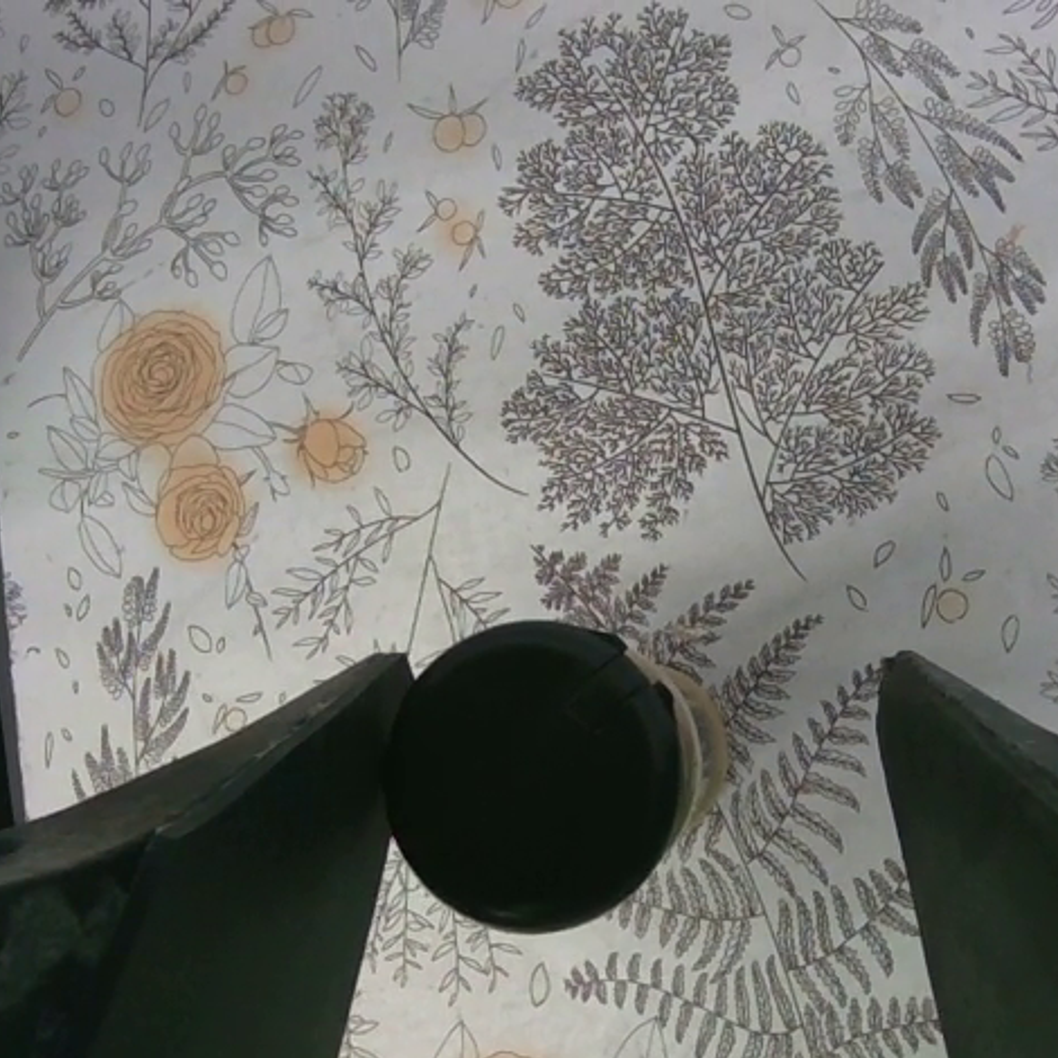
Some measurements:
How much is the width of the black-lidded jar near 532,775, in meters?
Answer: About 0.040 meters
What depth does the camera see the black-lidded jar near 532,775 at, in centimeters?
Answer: About 12.6 centimeters
